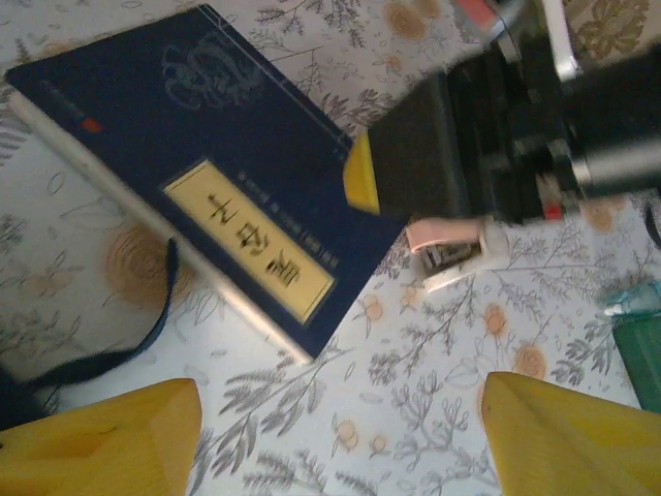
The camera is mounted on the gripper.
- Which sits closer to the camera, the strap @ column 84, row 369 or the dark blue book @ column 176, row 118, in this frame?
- The strap.
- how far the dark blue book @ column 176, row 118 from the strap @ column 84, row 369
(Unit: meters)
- Approx. 0.125 m.
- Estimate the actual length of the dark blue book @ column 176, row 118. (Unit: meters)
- Approx. 0.187 m.
